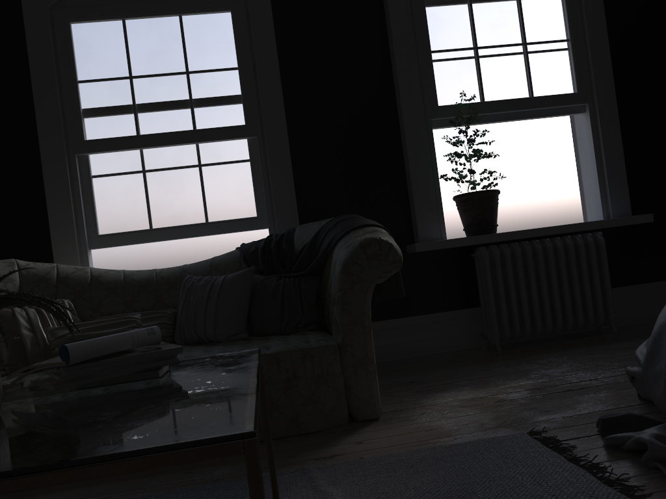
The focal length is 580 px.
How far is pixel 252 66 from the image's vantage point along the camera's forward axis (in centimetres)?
451

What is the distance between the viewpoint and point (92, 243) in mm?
4383

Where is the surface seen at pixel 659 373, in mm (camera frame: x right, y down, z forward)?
(1295, 448, 2285)

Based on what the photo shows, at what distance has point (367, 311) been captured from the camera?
9.79 ft

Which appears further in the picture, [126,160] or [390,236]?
[126,160]

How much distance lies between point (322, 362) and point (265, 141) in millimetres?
2195

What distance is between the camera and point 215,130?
4.46 m

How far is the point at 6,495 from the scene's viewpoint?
2541 millimetres

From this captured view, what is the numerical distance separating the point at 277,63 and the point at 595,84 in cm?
264

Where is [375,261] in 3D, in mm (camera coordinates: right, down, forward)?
(221, 3, 2990)

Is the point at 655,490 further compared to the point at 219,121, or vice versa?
the point at 219,121

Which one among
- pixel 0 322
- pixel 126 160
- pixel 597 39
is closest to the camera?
pixel 0 322

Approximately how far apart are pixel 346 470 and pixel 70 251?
9.75ft

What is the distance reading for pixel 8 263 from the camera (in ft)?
12.1

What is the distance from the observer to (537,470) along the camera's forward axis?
204 centimetres

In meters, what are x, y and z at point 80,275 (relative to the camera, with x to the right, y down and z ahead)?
(-1.67, 0.09, 3.81)

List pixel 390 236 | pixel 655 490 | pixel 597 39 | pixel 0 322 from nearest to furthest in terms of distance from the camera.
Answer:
pixel 0 322 < pixel 655 490 < pixel 390 236 < pixel 597 39

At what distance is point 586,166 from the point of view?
512 centimetres

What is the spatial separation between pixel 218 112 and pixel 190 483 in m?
2.98

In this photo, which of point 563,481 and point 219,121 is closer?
point 563,481

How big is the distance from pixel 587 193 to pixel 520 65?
130cm

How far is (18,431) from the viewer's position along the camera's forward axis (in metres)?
1.18

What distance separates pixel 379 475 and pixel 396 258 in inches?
46.2
